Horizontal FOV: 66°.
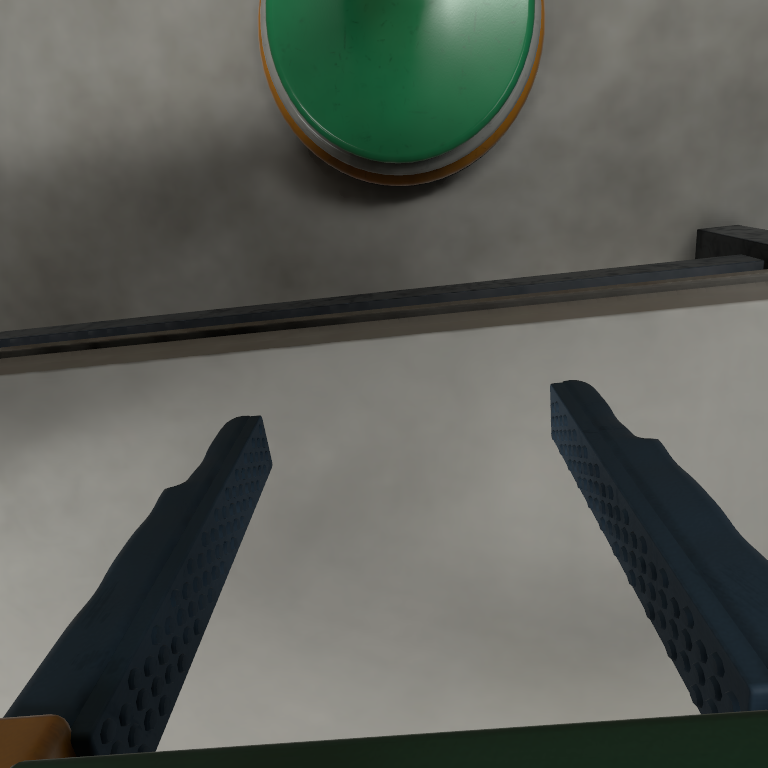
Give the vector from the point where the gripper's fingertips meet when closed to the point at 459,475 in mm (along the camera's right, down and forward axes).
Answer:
(42, 47, 208)

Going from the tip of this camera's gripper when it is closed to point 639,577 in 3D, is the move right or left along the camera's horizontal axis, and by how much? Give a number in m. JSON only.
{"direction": "right", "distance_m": 0.039}

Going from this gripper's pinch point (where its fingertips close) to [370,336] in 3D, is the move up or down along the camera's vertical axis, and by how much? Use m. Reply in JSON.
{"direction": "up", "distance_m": 0.040}

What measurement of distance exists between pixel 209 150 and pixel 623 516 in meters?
1.056

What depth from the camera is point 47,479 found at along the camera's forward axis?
0.389 m

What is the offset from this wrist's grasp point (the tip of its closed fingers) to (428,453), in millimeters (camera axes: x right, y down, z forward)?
(22, 32, 204)

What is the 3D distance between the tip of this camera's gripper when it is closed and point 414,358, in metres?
0.185

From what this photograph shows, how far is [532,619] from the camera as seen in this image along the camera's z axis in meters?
0.414

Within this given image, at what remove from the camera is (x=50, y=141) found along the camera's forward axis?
3.326 feet

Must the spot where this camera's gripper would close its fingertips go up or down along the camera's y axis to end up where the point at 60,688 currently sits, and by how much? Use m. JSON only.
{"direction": "down", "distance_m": 0.030}

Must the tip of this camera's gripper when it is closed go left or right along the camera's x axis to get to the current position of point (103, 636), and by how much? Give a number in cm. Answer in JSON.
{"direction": "left", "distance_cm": 4.9}

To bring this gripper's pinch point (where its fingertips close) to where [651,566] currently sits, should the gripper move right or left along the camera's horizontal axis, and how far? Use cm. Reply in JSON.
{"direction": "right", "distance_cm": 3.8}

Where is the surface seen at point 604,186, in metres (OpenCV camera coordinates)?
(0.379, -0.339, 1.005)

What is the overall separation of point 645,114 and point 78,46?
93.9 centimetres

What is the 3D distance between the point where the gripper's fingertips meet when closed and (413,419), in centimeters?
19.7

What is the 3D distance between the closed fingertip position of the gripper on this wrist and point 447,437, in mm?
203

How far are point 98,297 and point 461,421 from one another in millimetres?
967

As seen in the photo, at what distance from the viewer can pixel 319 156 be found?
91.5 centimetres

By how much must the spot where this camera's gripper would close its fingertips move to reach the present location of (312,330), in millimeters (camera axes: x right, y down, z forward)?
(-53, -47, 214)

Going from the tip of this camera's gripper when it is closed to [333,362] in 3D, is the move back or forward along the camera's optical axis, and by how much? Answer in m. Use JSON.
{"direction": "forward", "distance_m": 0.185}
